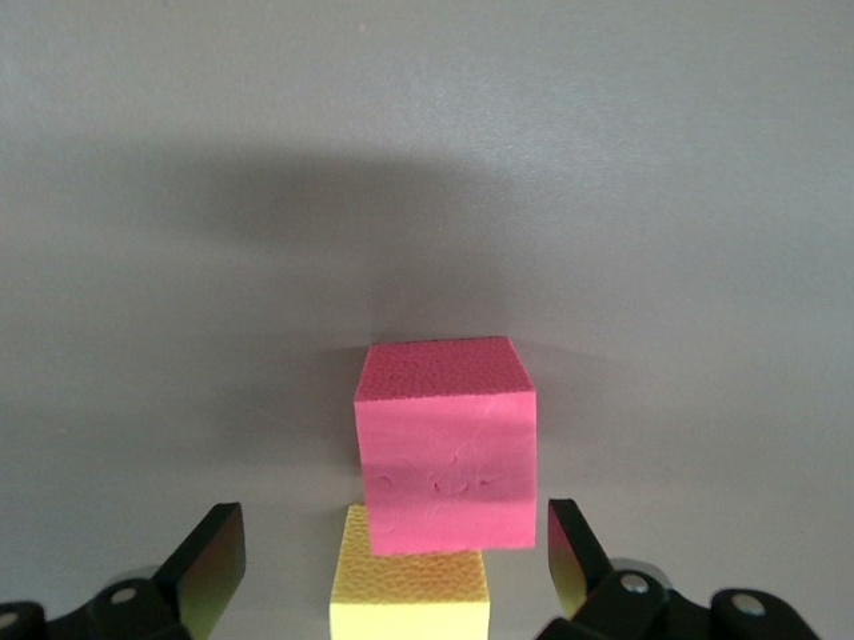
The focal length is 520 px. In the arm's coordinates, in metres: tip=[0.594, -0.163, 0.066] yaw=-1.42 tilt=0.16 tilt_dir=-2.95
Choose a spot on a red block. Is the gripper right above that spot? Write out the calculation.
Red block: at (445, 442)
Going straight down, the gripper lands at: (398, 487)
Error right in the image ~ 0.017 m
Error up in the image ~ 0.017 m
Image right, in the arm's axes = (cos(yaw), sin(yaw)) = (cos(-1.42), sin(-1.42)) = (0.150, -0.989)
Image up, in the arm's axes = (-sin(yaw), cos(yaw)) = (0.989, 0.150)
Move = error right * image right + error up * image up = 0.017 * (0.150, -0.989) + 0.017 * (0.989, 0.150) = (0.019, -0.014) m
Goal = tip + move = (0.594, -0.163) + (0.019, -0.014) = (0.613, -0.177) m
Length of the move = sqrt(0.019**2 + (-0.014)**2) = 0.024 m
Lined up (within 0.02 m)? 0.024 >= 0.02, so no
